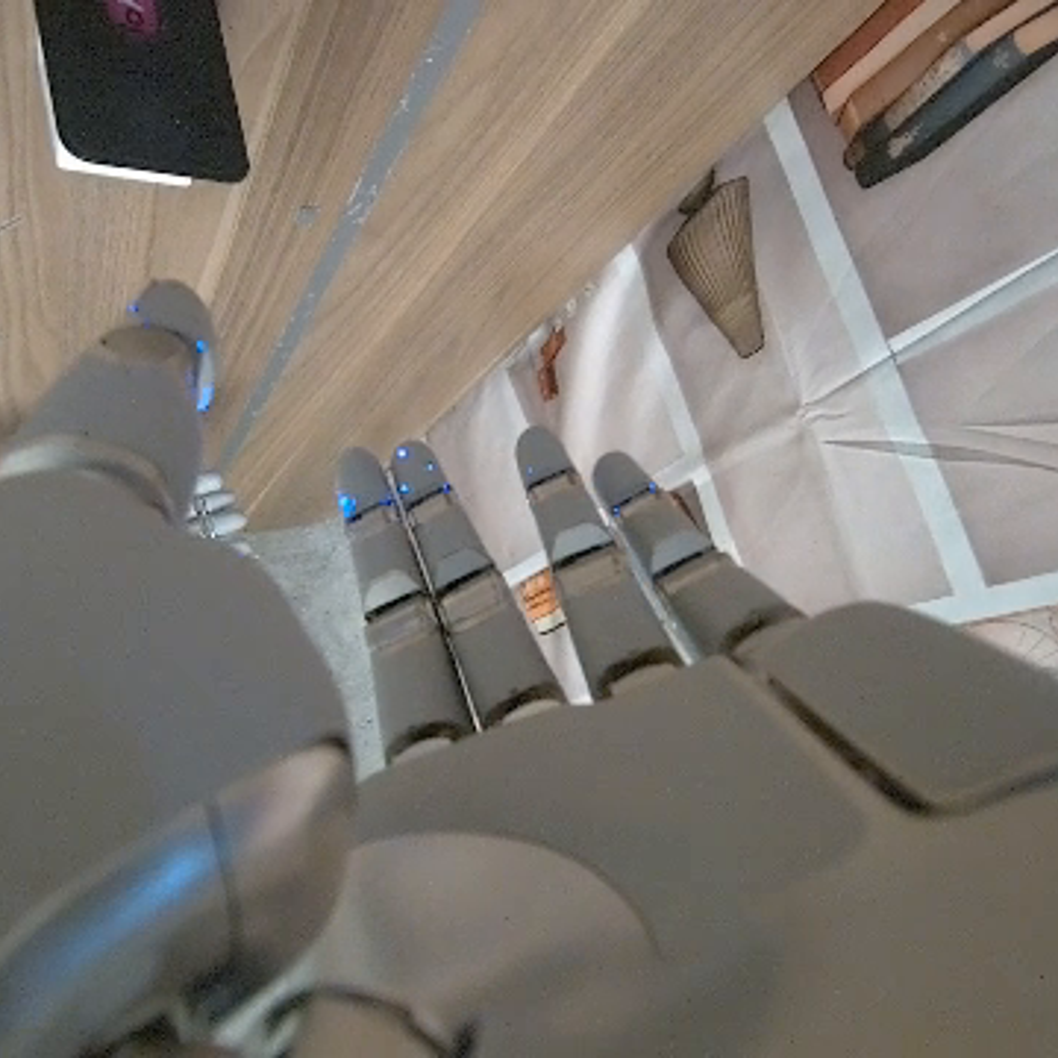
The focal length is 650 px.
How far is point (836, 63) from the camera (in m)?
0.421
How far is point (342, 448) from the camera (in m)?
0.795
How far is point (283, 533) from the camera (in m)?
1.038
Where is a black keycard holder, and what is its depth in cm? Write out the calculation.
Position in the image: (142, 83)
Opposite edges: (48, 92), (233, 92)
Size in the image = 233 − 48 = 185 px
Actual size ≈ 6.4 cm
Distance from the camera = focal length × actual size ÷ size in the image = 650 × 6.4 ÷ 185 = 22.5 cm
